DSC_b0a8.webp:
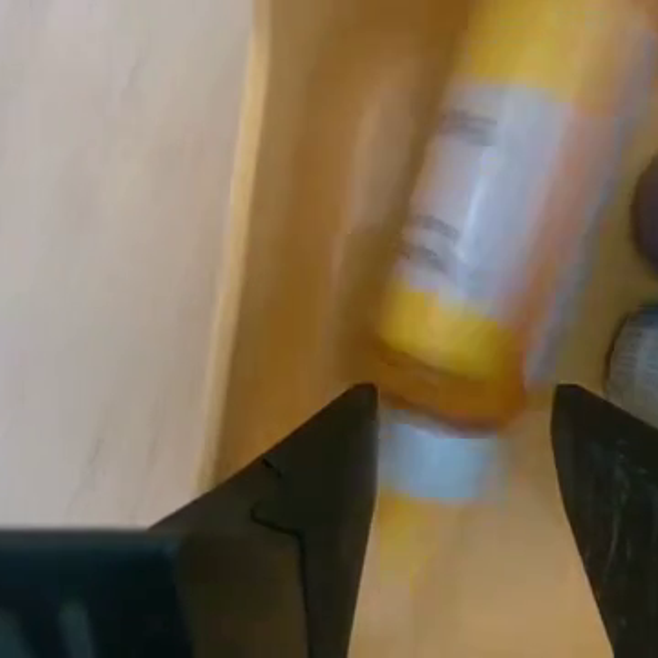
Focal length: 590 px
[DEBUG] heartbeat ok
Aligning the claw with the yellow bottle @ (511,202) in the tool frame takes 0.6cm to the right and 4.1cm up.
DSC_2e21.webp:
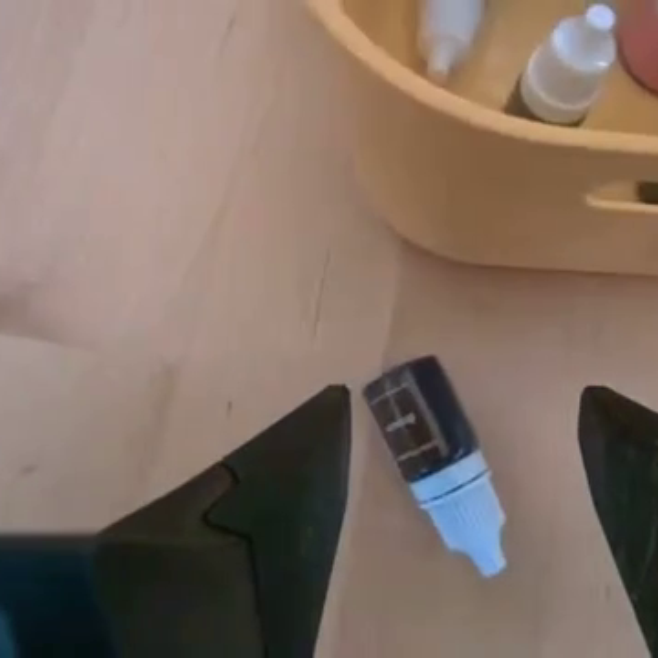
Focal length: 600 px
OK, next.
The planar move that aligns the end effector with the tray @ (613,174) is 2.1cm to the right and 4.6cm up.
